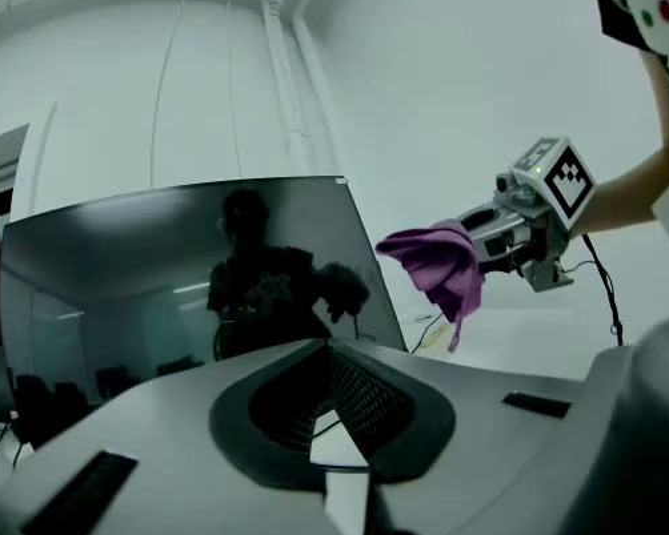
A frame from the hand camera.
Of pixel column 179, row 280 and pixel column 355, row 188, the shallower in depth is pixel column 179, row 280.
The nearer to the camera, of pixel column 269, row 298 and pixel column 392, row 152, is pixel column 269, row 298.
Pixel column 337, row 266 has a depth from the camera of 321 mm.
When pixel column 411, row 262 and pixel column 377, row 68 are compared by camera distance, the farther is pixel column 377, row 68.
